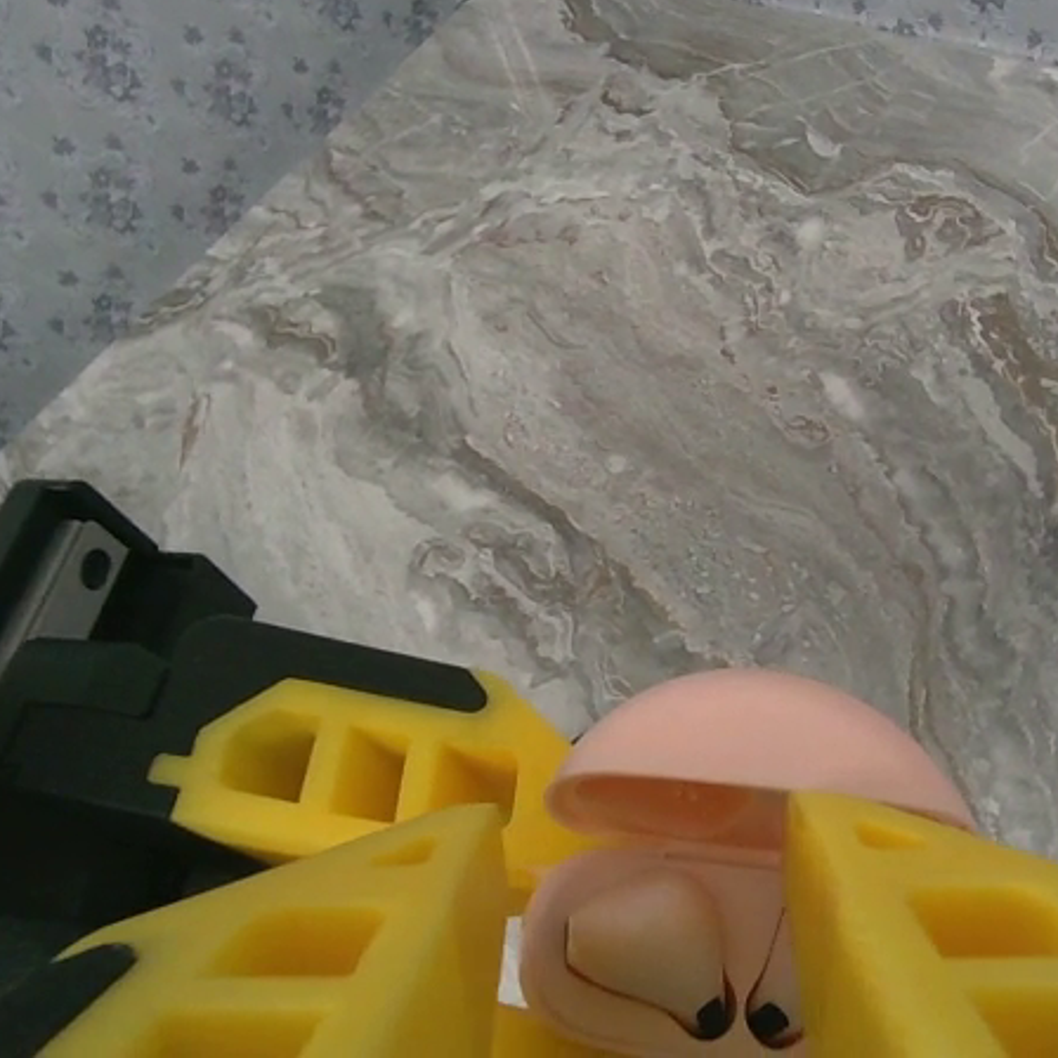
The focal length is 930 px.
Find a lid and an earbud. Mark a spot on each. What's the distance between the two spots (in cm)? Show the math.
Lid: at (695, 761), depth ≈ 9.3 cm
Earbud: at (643, 941), depth ≈ 9.7 cm
Gap in the image plane ≈ 2.1 cm
Depth gap = 9.7 − 9.3 = 0.4 cm
Total distance = √(gap in the image plane² + depth gap²) = √(2.1² + 0.4²) = 2.1 cm
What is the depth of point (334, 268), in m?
0.582
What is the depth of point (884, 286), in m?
0.474
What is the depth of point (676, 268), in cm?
51.3
